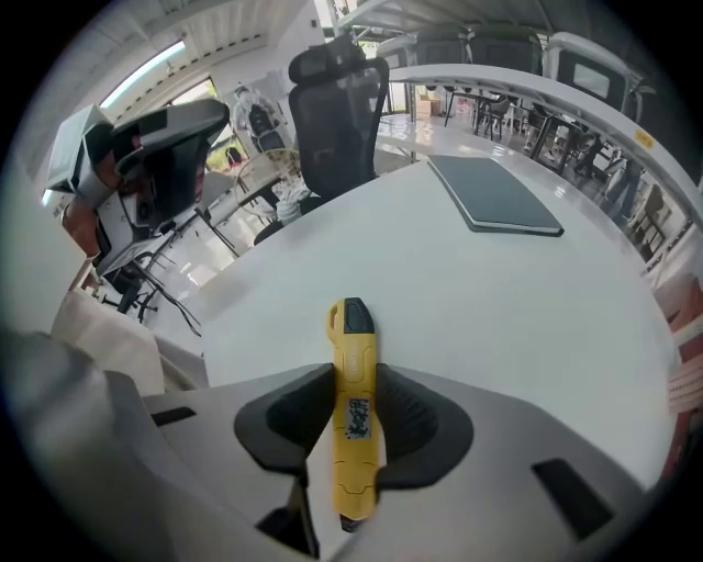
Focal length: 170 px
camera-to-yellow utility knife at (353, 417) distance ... 4 in
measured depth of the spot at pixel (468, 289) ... 5 in
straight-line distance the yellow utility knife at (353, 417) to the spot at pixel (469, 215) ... 9 in
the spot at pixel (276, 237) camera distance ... 9 in
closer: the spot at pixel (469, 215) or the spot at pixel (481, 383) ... the spot at pixel (481, 383)
